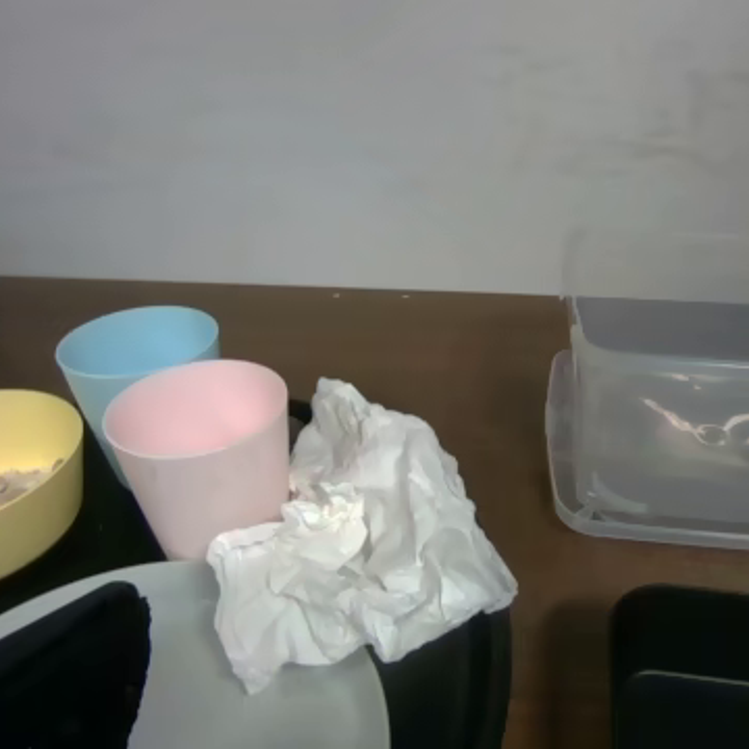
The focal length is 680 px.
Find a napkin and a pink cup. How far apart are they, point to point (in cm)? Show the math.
Napkin: at (377, 569), depth ≈ 26.4 cm
Pink cup: at (196, 419), depth ≈ 32.7 cm
Offset across the image ≈ 11.0 cm
Depth offset = 32.7 - 26.4 = 6.3 cm
Straight-line distance = √(offset across the image² + depth offset²) = √(11.0² + 6.3²) = 12.7 cm
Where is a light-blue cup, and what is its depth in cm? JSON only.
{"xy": [146, 340], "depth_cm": 37.4}
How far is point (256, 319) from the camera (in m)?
0.573
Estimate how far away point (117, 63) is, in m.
0.548
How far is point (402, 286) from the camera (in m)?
0.631
